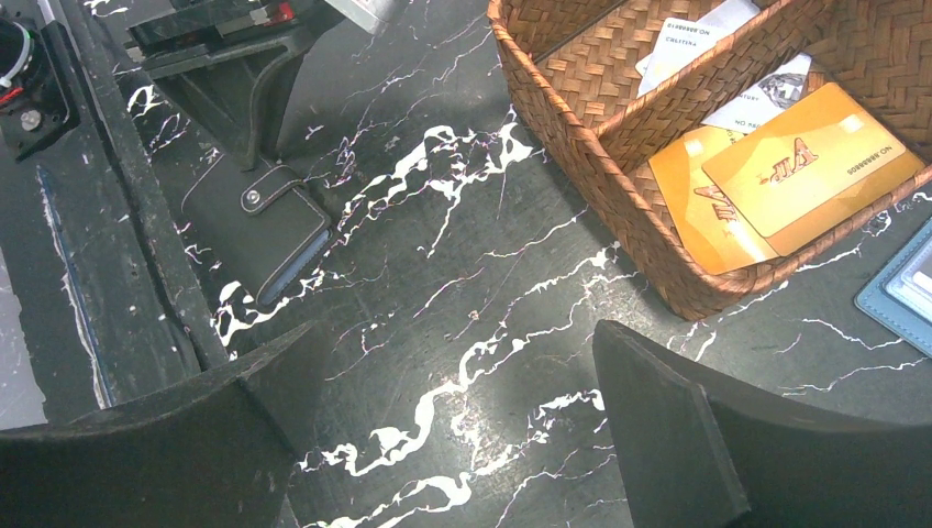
Input: Is the brown wicker basket farther from the camera than the orange-gold credit card near 823,143, or is it the other way around?
Output: the orange-gold credit card
Input: The orange-gold credit card near 823,143 — how wide is it in reality?
Output: 53 mm
Input: Longest side of the orange-gold credit card near 823,143 — how long?
Output: 84 mm
Input: i need the depth for the black-rimmed blue-sleeved card holder
Output: 234 mm
